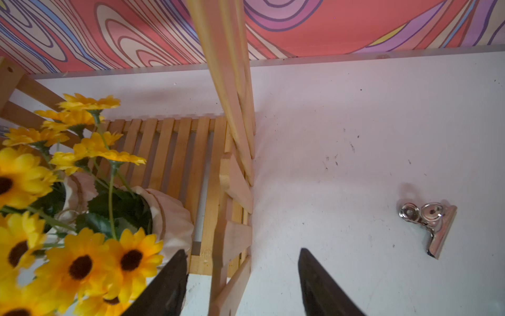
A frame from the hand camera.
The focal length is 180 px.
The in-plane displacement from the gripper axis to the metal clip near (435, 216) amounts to 8.7 inches right and 2.4 inches down.
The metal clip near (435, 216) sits 9.8 inches from the gripper's fingertips.
